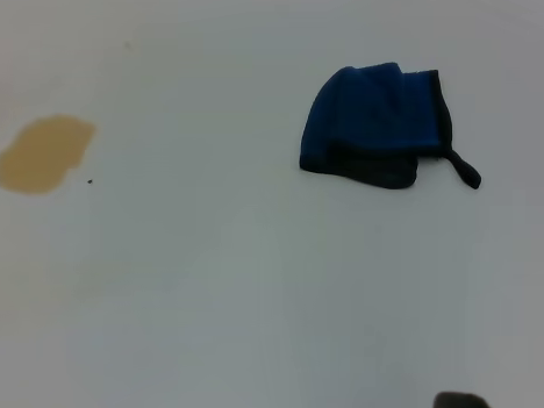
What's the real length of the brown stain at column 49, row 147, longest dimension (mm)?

around 93 millimeters

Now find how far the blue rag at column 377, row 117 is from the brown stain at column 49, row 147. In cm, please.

around 28.9 centimeters

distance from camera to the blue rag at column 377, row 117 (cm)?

around 61.4 centimeters

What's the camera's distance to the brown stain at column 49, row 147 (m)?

around 0.628 meters

